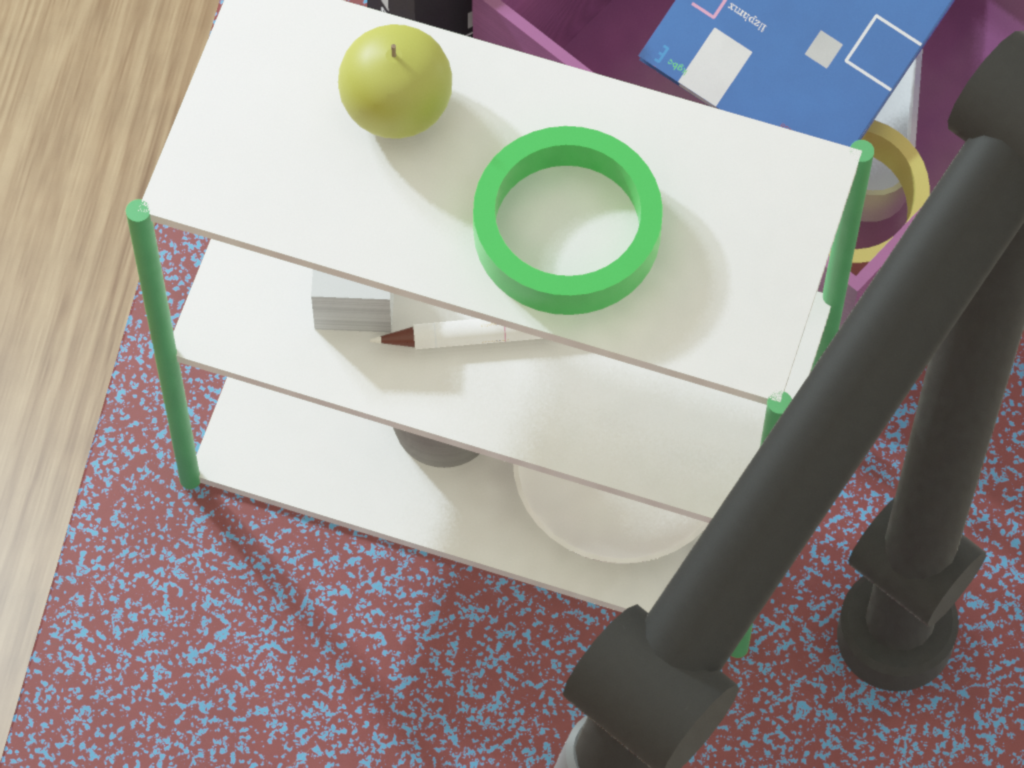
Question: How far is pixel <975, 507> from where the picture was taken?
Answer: 229 cm

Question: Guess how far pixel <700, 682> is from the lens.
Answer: 165 cm

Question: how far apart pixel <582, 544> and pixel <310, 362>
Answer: 23 cm

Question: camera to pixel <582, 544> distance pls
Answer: 226 cm

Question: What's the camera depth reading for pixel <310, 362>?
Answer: 212 cm

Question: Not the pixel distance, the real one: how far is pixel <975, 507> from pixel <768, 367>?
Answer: 41 cm

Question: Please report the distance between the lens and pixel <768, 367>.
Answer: 193 cm

